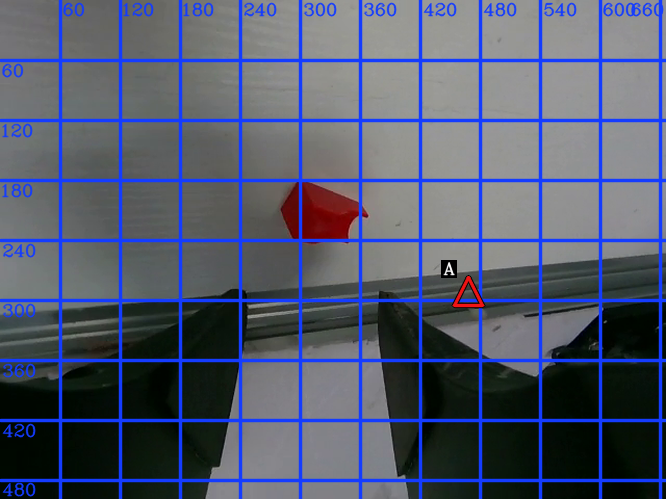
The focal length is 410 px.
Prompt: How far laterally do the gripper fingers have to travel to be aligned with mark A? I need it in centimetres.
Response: 9.4 centimetres to the right

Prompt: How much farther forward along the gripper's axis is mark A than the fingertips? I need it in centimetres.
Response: approx. 6.0 centimetres

